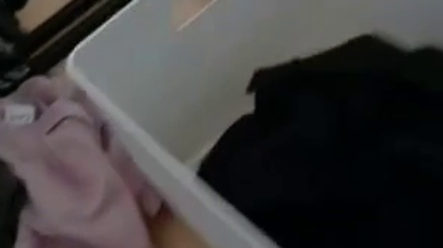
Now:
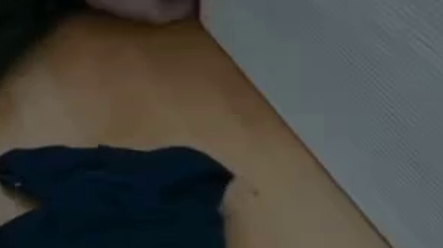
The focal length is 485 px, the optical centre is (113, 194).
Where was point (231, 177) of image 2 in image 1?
out of view
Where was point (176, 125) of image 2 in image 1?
out of view
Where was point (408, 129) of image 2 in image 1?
out of view
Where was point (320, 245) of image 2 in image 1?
out of view
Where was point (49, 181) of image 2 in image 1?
out of view
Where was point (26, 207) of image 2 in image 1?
out of view
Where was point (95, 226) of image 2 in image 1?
out of view
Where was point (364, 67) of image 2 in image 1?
out of view
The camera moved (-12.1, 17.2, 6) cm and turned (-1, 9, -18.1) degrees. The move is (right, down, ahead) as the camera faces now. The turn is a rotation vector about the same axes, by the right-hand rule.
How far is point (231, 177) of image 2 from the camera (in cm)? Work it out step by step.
Same point in image 1: out of view, so can't triangulate
Depth ~ 35.3 cm
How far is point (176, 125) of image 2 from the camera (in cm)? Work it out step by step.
Same point in image 1: out of view, so can't triangulate
Depth ~ 43.0 cm
